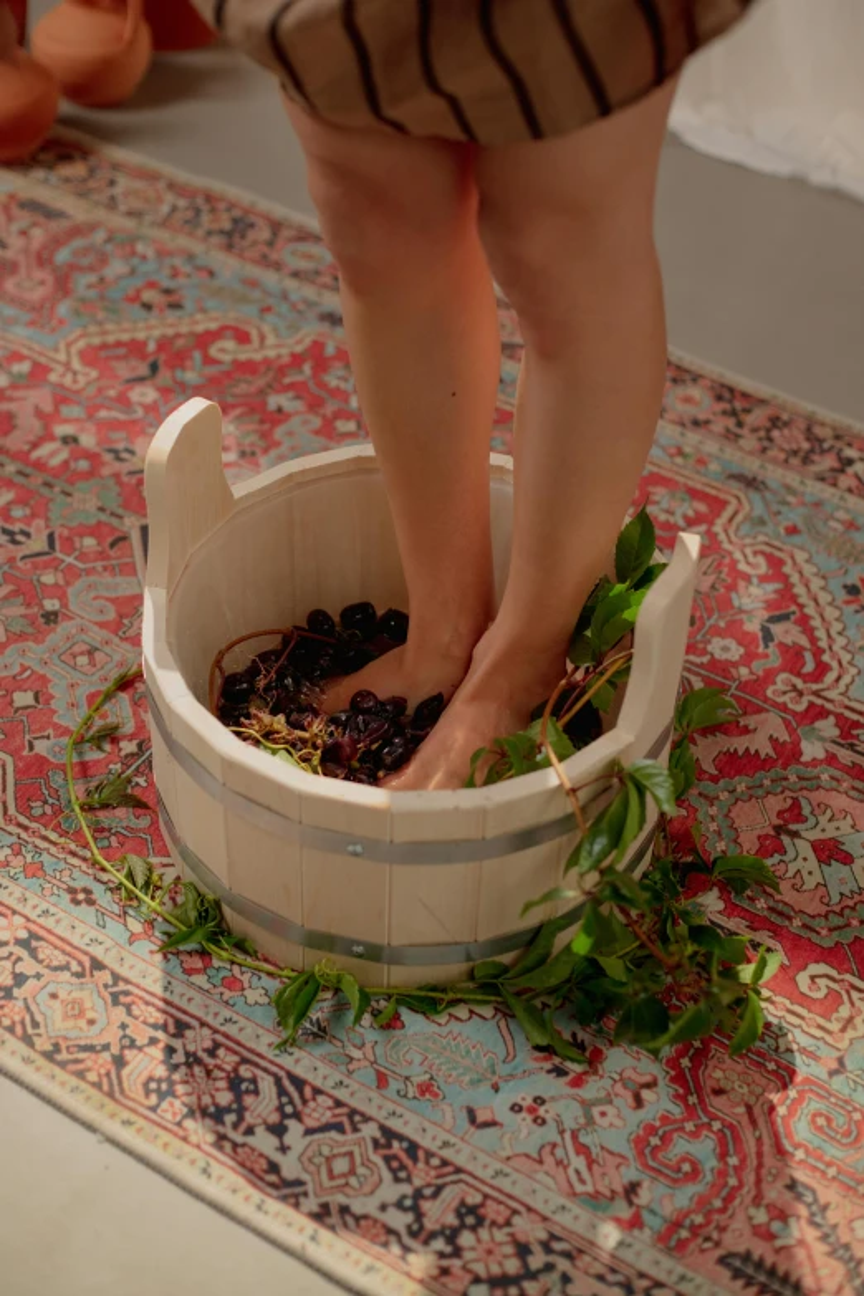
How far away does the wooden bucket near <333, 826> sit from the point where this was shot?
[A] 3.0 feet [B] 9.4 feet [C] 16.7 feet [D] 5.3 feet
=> [D]
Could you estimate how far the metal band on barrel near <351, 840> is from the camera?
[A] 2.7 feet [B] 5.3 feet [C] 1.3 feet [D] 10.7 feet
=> [B]
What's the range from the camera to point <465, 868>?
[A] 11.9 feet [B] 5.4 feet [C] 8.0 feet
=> [B]
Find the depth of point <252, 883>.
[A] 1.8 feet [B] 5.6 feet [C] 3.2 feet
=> [B]
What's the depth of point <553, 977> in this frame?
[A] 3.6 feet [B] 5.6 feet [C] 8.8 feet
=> [B]
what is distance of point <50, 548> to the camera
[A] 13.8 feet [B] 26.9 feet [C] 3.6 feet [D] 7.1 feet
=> [D]
